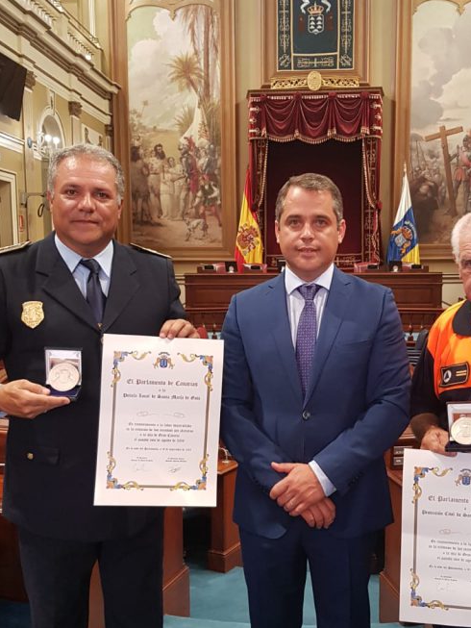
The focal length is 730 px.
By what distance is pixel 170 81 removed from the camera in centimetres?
1421

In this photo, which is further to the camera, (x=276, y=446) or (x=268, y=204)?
(x=268, y=204)

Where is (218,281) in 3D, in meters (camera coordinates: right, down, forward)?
(-0.26, -0.50, 11.49)

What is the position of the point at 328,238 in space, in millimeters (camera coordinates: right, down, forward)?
(256, -205, 2008)

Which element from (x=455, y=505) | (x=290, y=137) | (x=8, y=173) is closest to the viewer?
(x=455, y=505)

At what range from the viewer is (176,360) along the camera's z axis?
195 cm

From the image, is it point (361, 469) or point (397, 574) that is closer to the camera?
point (361, 469)

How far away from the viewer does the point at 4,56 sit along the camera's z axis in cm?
1019

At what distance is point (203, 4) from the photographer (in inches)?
554

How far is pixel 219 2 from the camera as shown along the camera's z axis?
554 inches

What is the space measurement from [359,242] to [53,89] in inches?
230

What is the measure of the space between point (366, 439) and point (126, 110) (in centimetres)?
1337

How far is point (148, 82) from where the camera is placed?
14268 millimetres

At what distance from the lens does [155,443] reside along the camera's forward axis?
1920 mm

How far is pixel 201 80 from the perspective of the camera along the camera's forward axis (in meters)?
14.1

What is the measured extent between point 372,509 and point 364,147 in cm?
1180

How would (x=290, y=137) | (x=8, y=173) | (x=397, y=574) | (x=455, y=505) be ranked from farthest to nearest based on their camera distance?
1. (x=290, y=137)
2. (x=8, y=173)
3. (x=397, y=574)
4. (x=455, y=505)

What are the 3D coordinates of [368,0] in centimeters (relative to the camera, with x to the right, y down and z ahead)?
(246, -572, 1366)

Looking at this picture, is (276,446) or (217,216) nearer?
(276,446)

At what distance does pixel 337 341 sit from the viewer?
6.49 feet

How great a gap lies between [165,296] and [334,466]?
2.31ft

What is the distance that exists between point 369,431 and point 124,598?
0.86 meters

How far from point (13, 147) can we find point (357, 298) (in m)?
9.83
